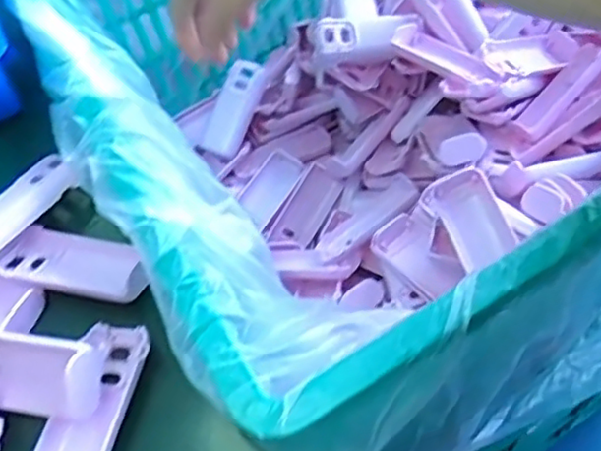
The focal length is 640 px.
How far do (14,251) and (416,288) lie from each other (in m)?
0.29

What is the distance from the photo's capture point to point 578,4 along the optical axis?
0.35m

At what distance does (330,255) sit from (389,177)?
9.8 cm

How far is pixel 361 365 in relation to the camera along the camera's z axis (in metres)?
0.32

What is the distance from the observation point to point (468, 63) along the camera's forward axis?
55.8 centimetres

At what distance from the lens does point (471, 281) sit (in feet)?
1.09

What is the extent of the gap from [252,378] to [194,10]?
28.7 centimetres

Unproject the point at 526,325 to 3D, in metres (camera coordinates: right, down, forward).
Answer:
(0.135, 0.058, 0.372)

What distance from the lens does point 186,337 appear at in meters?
0.34

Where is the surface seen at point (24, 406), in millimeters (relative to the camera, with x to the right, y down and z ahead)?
(-151, 99, 389)

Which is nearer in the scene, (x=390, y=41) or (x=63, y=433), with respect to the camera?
(x=63, y=433)

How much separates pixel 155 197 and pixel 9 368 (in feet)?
0.42

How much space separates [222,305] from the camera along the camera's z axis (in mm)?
346

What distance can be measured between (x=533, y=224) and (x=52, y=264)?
1.101 ft

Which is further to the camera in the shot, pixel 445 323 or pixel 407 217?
pixel 407 217

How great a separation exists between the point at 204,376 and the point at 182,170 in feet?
0.47

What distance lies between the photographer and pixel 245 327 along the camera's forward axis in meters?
0.35

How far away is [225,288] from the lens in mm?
358

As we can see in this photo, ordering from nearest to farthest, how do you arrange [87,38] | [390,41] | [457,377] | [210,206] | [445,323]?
[445,323] < [457,377] < [210,206] < [87,38] < [390,41]

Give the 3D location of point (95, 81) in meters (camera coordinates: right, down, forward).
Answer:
(-0.137, -0.100, 0.455)

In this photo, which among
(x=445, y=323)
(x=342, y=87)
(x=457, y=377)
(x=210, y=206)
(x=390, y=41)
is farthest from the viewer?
(x=342, y=87)

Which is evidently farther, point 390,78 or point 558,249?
point 390,78

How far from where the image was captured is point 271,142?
0.70 meters
